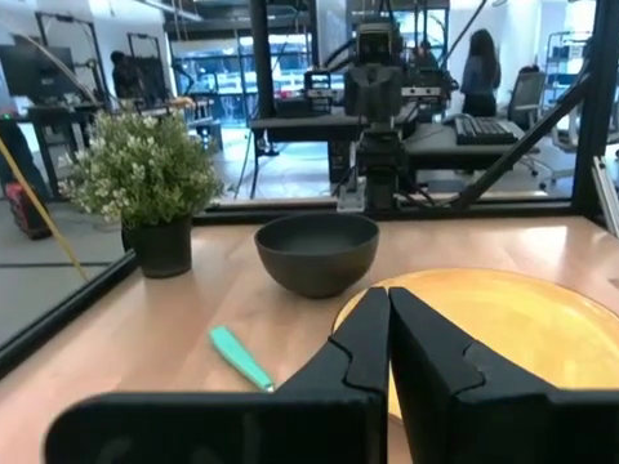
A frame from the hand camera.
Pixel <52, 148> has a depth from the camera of 3.9 m.
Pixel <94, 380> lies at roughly 0.4 m from the camera.
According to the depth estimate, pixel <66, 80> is 3.9 m from the camera.
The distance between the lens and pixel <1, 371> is 0.4 m.
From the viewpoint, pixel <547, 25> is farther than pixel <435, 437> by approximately 3.3 m.
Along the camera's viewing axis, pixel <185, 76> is 4.4 m out.
